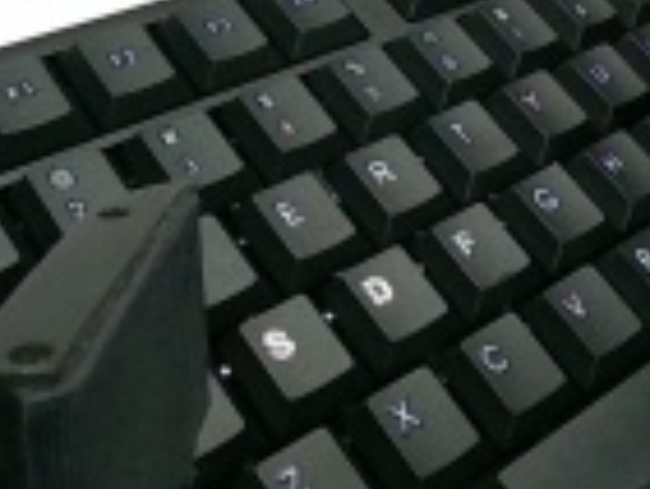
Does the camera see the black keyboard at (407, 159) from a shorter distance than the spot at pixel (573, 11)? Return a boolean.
True
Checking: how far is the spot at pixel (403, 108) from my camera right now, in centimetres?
Roughly 18.1 centimetres.
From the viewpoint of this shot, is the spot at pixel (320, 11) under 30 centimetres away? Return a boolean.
True
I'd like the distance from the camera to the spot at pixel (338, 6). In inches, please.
Roughly 7.5 inches.
